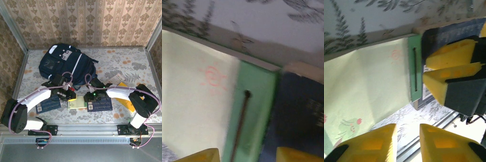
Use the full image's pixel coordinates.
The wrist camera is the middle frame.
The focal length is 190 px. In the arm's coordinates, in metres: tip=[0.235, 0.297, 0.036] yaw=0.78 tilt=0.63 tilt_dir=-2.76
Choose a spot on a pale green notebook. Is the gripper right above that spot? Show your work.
Pale green notebook: at (163, 89)
Spot straight below the gripper: (254, 150)
Error right in the image ~ -0.074 m
Error up in the image ~ 0.025 m
Image right, in the arm's axes = (cos(yaw), sin(yaw)) = (cos(0.78), sin(0.78)) = (0.711, 0.703)
Image up, in the arm's axes = (-sin(yaw), cos(yaw)) = (-0.703, 0.711)
Move = error right * image right + error up * image up = -0.074 * (0.711, 0.703) + 0.025 * (-0.703, 0.711) = (-0.070, -0.034) m
Goal = tip + move = (0.235, 0.297) + (-0.070, -0.034) = (0.165, 0.263) m
Length of the move = sqrt((-0.070)**2 + (-0.034)**2) = 0.078 m
Lined up (within 0.02 m)? 0.078 >= 0.02, so no
